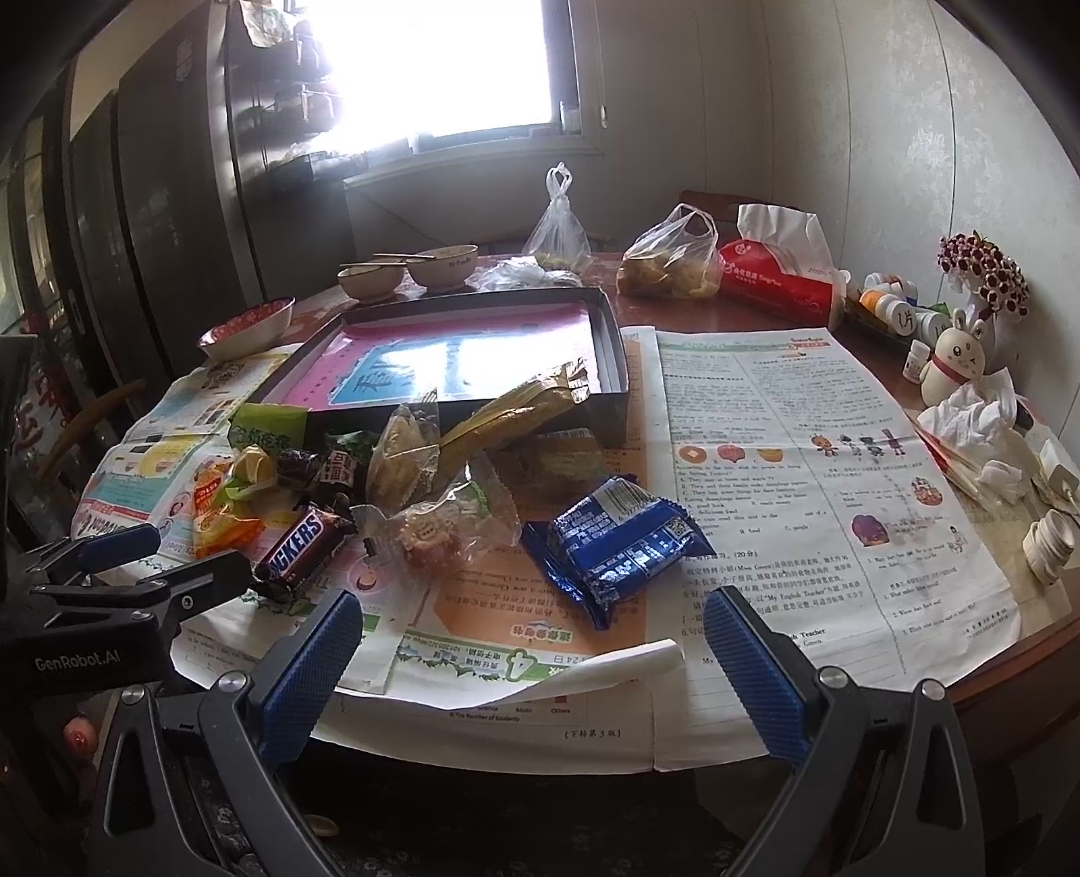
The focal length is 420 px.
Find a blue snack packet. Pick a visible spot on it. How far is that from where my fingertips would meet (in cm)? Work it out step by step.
Where the fingertips would meet: pixel (538, 586), depth ≈ 12.9 cm
Blue snack packet: pixel (620, 537), depth ≈ 18.0 cm
Forward = object depth − fingertip depth = 18.0 − 12.9 = 5.1 cm
Right of the fingertips ≈ 3.7 cm
Down from the fingertips ≈ -0.8 cm
Total distance = √(forward² + right² + down²) = √(5.1² + 3.7² + (-0.8)²) = 6.4 cm
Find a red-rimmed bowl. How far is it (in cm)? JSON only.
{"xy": [253, 330], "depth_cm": 44.7}
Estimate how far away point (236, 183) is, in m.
0.636
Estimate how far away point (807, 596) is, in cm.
16.8
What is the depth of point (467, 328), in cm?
41.1
